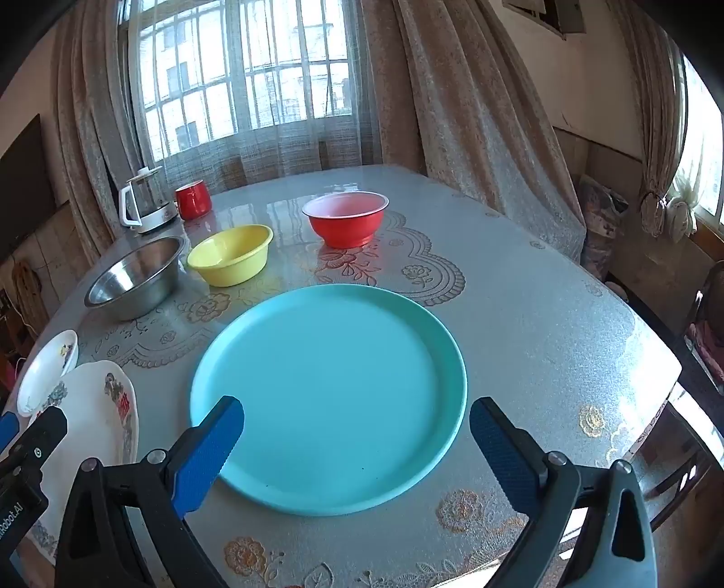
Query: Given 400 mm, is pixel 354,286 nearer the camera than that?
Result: Yes.
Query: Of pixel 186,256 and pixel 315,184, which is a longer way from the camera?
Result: Pixel 315,184.
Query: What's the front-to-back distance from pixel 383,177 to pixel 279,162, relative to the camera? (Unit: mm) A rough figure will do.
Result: 278 mm.
